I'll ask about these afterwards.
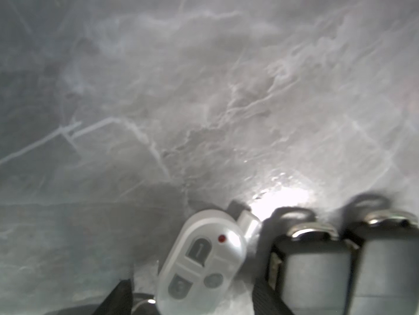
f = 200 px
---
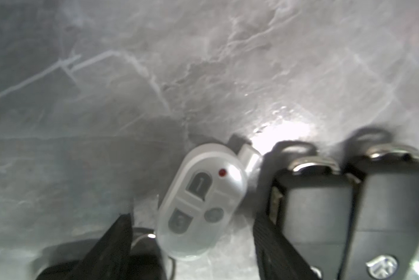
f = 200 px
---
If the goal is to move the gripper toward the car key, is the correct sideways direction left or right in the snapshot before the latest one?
Right.
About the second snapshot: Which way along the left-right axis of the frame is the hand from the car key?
Left.
